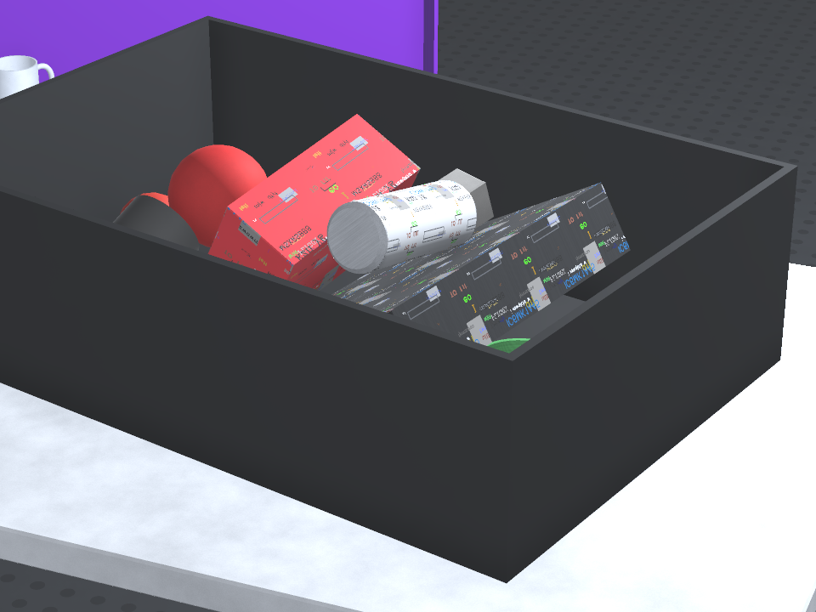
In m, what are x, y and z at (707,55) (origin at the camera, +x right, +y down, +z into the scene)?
(0.589, -0.492, 4.276)

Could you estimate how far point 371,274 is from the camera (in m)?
1.762

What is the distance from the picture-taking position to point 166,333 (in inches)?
62.36

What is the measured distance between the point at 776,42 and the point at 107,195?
263.9 centimetres

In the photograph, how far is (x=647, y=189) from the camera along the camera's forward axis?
1.768 metres

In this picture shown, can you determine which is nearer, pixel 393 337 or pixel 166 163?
pixel 393 337

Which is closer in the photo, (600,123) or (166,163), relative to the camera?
(600,123)

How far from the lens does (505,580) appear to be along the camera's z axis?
57.88 inches

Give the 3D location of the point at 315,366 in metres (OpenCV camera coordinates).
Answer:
(-0.064, 0.042, 1.504)

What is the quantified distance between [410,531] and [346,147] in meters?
0.338

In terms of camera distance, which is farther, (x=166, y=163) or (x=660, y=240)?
(x=166, y=163)

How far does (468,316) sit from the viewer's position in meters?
1.542

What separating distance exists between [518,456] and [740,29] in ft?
10.210

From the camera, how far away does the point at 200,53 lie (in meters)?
1.993

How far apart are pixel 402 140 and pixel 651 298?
0.432 m

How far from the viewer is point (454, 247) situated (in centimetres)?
167.7

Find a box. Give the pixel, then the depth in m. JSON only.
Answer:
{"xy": [307, 203], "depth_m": 1.643}

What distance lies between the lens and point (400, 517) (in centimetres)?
150.8
